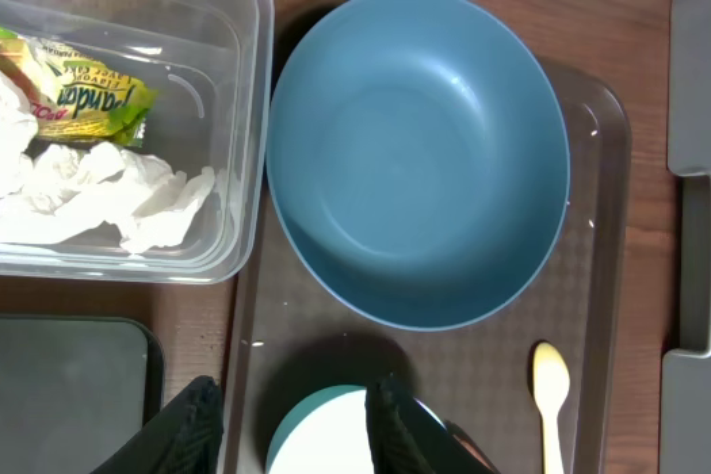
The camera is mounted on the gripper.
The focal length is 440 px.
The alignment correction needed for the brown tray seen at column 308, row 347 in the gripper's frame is 0.011 m right and 0.114 m down.
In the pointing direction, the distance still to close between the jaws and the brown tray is 0.158 m.
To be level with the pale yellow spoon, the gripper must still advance 0.185 m.
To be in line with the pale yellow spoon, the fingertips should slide 0.200 m right.
